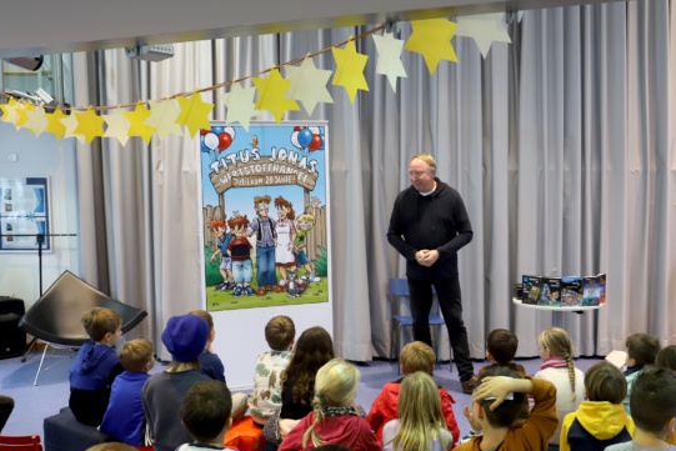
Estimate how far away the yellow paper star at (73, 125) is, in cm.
501.2
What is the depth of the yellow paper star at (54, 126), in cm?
495.9
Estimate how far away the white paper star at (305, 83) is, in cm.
350.8
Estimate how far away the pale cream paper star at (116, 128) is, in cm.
464.8
